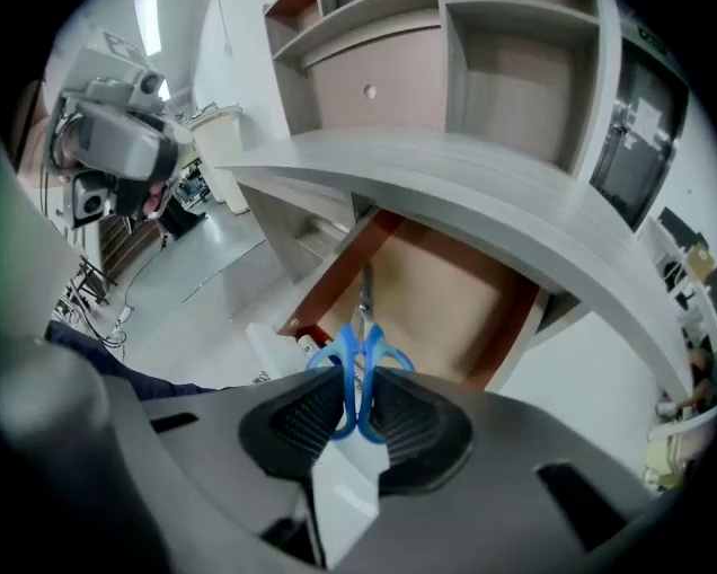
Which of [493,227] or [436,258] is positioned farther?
[436,258]

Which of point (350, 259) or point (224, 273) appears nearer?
point (350, 259)

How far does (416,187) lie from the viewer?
102mm

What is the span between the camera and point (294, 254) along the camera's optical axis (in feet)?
2.537

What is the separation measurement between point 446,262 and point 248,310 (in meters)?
0.979

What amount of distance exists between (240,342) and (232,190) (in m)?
1.008

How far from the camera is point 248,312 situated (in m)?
0.835

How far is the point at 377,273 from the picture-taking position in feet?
0.681

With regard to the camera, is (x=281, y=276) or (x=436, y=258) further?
(x=281, y=276)

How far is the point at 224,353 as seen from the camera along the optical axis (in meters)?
0.723

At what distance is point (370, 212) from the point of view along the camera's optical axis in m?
0.178

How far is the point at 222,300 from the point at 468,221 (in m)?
0.998

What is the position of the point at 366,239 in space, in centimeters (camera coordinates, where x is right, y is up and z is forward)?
(1.0, 5.4, 18.9)

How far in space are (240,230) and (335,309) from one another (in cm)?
102.5

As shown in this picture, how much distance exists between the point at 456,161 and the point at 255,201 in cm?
63.8

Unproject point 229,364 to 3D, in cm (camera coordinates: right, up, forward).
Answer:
(-64.4, -38.9, 69.1)

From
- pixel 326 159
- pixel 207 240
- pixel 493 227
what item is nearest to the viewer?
pixel 493 227

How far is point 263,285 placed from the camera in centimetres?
85.1

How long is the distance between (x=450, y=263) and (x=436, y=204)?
10.3 centimetres

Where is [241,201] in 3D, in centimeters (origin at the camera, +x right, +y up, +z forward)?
(-82.9, 60.6, 99.7)

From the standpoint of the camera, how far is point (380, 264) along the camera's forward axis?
20.8cm

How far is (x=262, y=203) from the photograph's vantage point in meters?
0.544

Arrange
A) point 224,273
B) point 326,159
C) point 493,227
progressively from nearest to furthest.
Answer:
point 493,227
point 326,159
point 224,273
